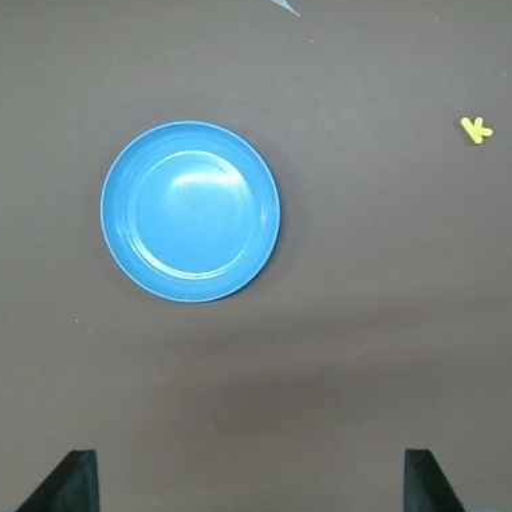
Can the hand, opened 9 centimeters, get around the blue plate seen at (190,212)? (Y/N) N
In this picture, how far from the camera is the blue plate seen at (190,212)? 58.8 centimeters
